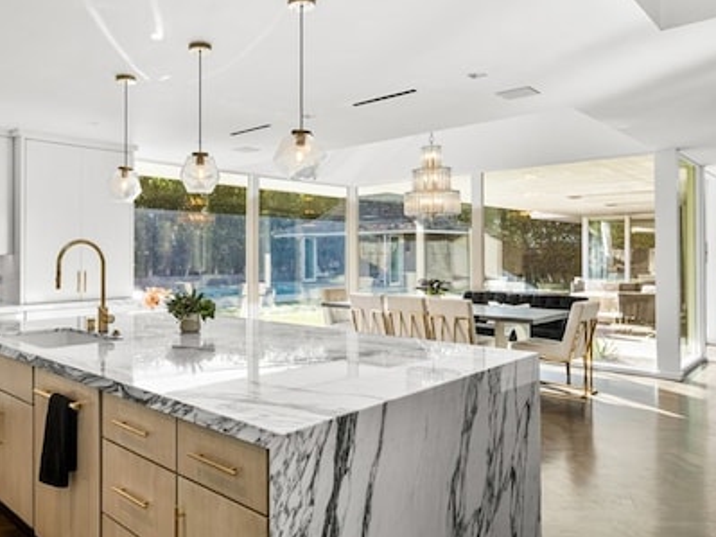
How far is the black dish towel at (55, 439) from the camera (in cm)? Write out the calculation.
Edges: (65, 395), (55, 488)
True span ≈ 35.6 cm
Span in the image = √((65 - 55)² + (488 - 395)²) = 94 px
Focal length ≈ 620 px
Distance from the camera = focal length · true span / span in the image = 620 · 35.6 / 94 = 234.8 cm
